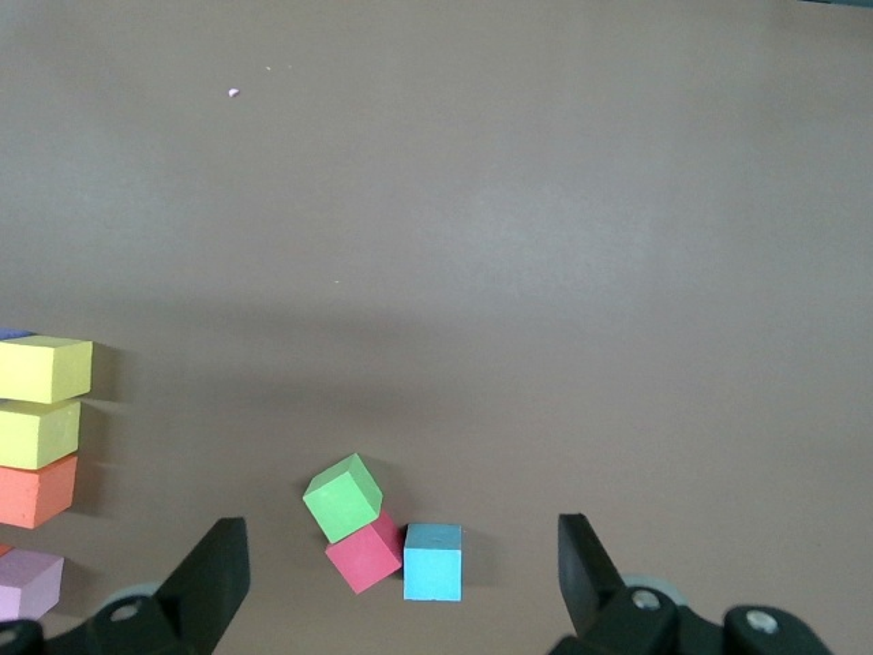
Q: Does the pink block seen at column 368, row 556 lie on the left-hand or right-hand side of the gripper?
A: left
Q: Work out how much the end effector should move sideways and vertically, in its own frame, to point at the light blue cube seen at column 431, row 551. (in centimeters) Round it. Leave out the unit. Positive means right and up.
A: (1, -22)
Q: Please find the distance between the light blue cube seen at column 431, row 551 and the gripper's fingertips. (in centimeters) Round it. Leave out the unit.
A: 44
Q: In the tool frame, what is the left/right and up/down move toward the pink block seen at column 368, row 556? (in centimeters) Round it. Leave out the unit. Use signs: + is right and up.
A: (-6, -23)
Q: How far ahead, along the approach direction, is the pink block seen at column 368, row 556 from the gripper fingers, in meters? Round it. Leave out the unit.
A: 0.37
